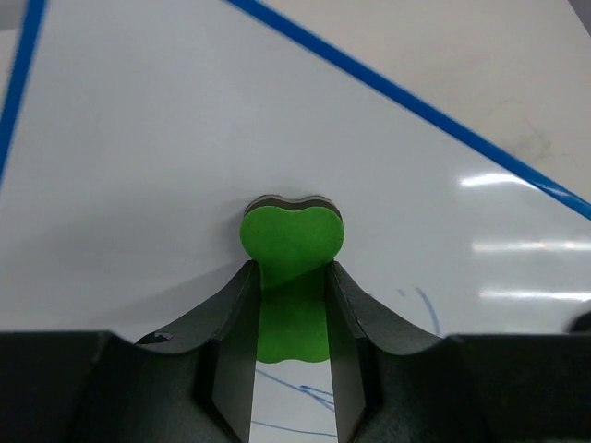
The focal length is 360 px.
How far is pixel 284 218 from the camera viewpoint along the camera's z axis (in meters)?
0.132

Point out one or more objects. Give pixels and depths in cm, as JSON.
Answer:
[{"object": "whiteboard", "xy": [138, 166], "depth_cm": 14.1}, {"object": "green eraser", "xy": [292, 242], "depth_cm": 13.6}]

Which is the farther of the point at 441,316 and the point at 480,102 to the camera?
the point at 480,102

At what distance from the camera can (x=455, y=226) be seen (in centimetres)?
15.2

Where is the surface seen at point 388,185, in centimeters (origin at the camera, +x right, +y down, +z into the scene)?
(3.6, -1.6, 14.4)

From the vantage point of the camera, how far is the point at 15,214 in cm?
14.7

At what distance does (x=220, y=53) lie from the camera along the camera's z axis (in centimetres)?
12.7

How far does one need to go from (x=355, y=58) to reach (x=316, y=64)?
0.774 ft

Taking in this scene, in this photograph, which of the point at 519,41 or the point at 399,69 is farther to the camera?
the point at 519,41

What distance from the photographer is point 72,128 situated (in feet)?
0.442

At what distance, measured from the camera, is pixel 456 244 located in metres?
0.155

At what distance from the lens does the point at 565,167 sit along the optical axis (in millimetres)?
397

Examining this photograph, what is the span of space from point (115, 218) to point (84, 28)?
0.228ft

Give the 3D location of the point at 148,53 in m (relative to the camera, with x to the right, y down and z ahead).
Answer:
(-0.052, -0.061, 0.126)

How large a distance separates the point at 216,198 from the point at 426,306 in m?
0.105

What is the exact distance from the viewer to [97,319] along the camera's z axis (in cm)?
16.6

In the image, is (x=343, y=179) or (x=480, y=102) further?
(x=480, y=102)

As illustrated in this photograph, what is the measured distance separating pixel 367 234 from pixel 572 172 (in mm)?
379
